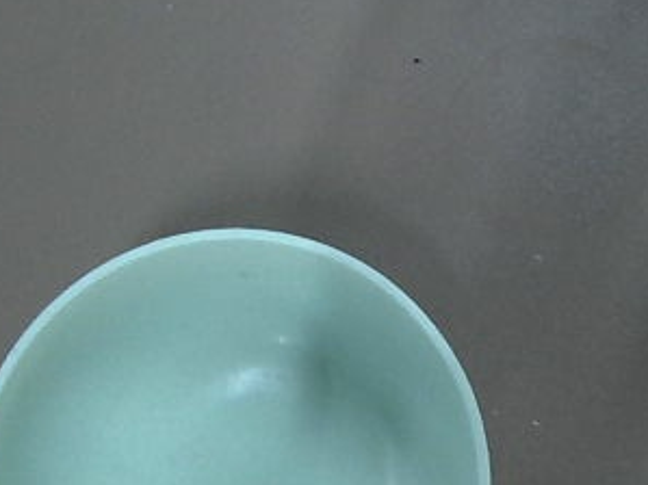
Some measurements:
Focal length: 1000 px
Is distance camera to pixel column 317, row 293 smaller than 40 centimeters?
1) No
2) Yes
2
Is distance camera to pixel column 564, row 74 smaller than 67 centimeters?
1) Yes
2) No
1
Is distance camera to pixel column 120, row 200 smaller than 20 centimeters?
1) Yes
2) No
2
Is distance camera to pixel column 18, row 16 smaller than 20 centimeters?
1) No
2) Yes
1
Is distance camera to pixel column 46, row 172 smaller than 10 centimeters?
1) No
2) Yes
1
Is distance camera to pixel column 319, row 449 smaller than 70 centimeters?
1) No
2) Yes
2
